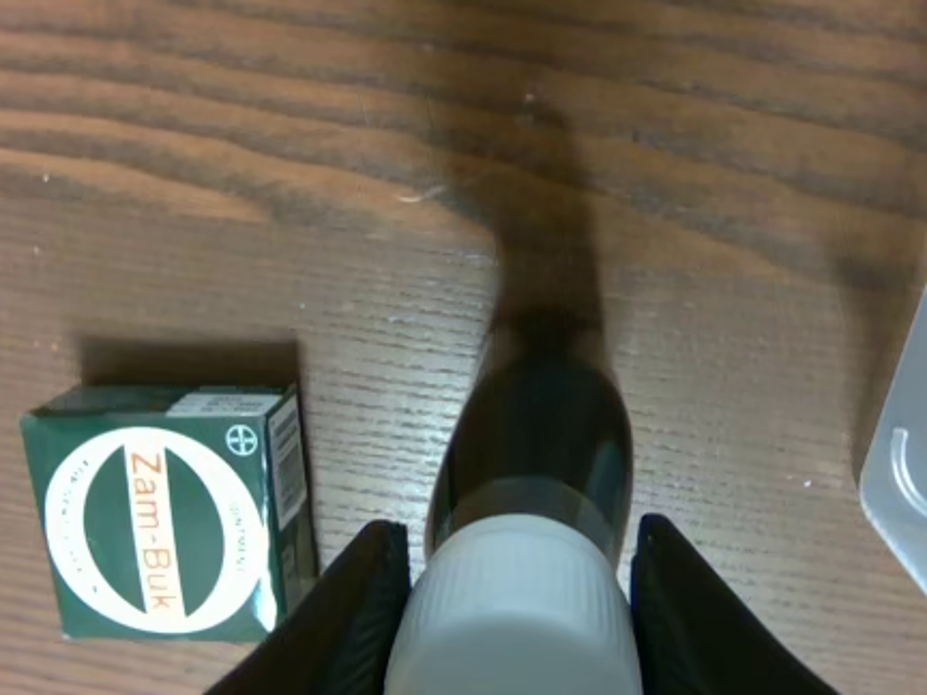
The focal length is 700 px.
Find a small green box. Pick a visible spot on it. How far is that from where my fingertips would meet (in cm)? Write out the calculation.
Where the fingertips would meet: at (493, 557), depth ~ 9.5 cm
Small green box: at (166, 462), depth ~ 16.6 cm
Ahead = object depth - fingertip depth = 16.6 - 9.5 = 7.1 cm
Right of the fingertips ~ -7.9 cm
Down from the fingertips ~ 0.3 cm
Straight-line distance = sqrt(ahead**2 + right**2 + down**2) = sqrt(7.1**2 + (-7.9)**2 + 0.3**2) = 10.6 cm
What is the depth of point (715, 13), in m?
0.162
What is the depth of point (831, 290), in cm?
17.4
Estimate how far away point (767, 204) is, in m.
0.171
